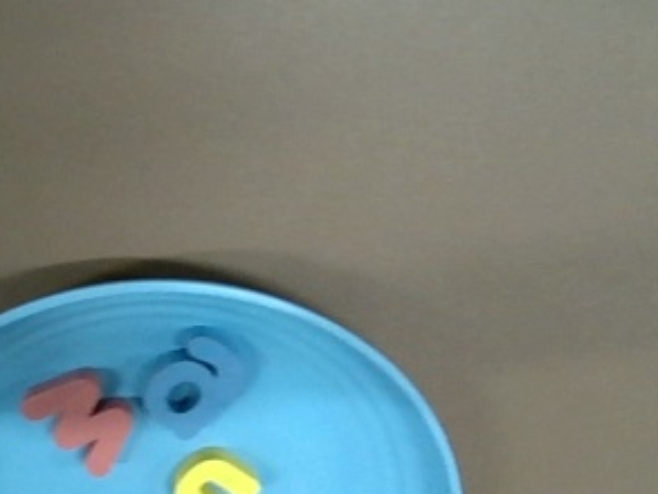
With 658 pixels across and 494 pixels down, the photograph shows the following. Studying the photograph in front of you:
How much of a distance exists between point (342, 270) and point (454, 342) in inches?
1.81

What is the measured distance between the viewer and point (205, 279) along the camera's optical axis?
26.0cm

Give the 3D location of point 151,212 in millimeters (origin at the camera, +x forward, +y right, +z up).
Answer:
(250, -51, 10)

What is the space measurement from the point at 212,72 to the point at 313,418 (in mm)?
113

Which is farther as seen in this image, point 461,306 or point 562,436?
point 562,436

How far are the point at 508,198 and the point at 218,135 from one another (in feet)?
0.291

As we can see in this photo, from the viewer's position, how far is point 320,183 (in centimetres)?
25.7

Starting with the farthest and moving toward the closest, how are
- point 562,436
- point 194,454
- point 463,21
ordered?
point 562,436 → point 194,454 → point 463,21

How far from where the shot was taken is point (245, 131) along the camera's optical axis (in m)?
0.248

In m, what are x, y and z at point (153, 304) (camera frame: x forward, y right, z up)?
(0.249, -0.051, -0.017)

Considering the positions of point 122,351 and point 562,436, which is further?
point 562,436

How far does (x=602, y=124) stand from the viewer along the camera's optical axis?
26.8 centimetres

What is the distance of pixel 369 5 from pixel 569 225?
92 millimetres

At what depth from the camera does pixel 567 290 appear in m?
0.285

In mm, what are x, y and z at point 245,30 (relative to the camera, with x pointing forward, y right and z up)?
(239, -23, 57)

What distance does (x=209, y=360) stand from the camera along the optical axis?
263 millimetres

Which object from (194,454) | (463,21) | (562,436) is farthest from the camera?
(562,436)

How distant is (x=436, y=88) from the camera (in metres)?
0.254

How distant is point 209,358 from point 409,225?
72mm

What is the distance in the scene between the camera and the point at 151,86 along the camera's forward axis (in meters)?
0.238

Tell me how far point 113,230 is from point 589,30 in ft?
0.473

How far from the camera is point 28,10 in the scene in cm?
22.6
